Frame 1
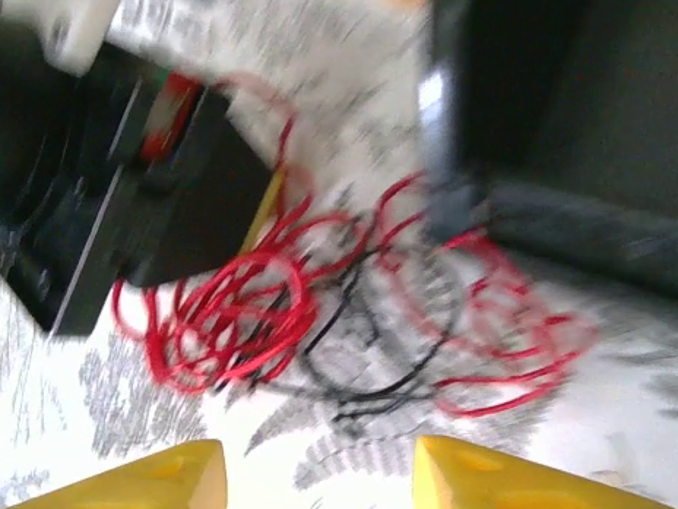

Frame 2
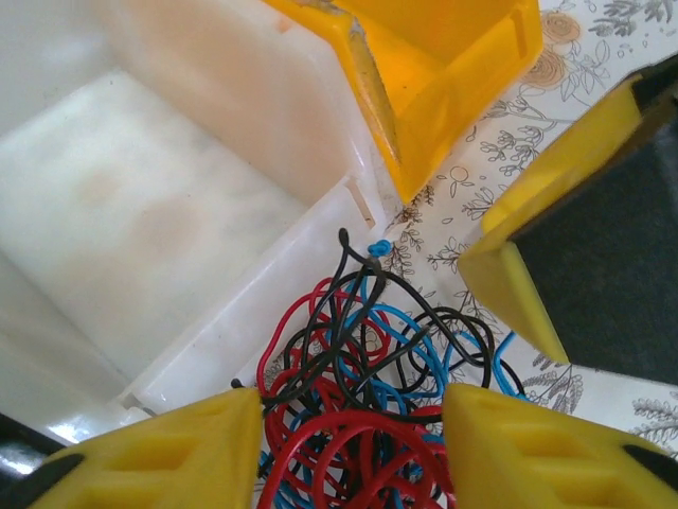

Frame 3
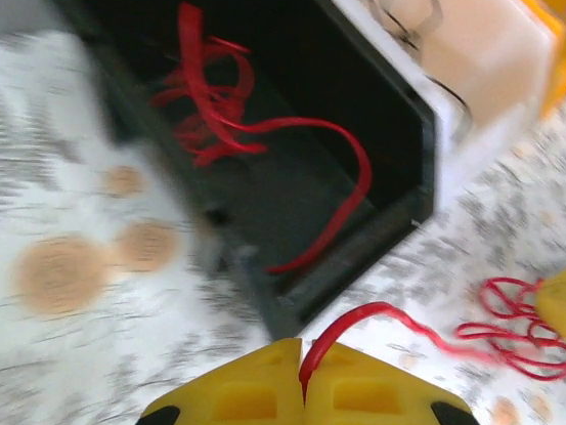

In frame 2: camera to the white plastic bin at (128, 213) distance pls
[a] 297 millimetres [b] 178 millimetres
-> [b]
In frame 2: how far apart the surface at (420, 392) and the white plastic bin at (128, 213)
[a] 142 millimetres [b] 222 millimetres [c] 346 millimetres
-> [a]
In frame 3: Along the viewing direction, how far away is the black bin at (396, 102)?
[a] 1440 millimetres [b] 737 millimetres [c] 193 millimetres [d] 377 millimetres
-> [c]
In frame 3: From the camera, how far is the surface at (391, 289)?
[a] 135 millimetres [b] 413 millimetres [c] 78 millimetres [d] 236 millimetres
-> [d]
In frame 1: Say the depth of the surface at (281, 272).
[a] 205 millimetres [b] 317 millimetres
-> [a]
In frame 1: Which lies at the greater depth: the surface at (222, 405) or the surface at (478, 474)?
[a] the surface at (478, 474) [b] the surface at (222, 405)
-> [b]
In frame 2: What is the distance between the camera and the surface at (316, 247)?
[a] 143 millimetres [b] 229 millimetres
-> [a]
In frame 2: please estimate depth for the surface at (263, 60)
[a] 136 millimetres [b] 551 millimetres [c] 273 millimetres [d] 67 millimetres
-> [a]
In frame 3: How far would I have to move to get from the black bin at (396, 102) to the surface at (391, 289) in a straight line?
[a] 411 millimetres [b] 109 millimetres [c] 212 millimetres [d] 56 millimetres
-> [b]
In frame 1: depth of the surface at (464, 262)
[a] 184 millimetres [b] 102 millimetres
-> [a]
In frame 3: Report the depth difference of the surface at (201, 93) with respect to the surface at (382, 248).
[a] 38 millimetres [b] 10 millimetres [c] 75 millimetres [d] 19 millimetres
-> [a]
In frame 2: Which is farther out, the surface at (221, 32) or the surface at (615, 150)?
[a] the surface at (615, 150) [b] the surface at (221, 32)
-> [b]
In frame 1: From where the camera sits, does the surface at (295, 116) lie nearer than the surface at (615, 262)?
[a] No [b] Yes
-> [a]
